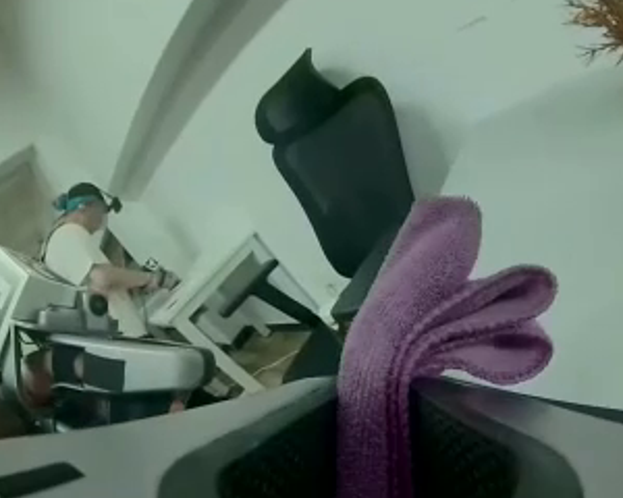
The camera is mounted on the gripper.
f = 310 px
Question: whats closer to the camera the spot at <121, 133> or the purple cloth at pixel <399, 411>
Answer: Looks like the purple cloth at pixel <399, 411>.

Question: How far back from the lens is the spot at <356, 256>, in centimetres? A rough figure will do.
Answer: 101 centimetres.

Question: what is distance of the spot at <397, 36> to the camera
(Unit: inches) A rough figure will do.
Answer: It's about 26 inches away.

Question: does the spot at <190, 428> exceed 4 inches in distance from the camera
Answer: No

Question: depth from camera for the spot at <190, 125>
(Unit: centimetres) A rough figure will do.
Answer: Maybe 134 centimetres.

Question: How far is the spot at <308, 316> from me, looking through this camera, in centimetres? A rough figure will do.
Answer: Around 108 centimetres.

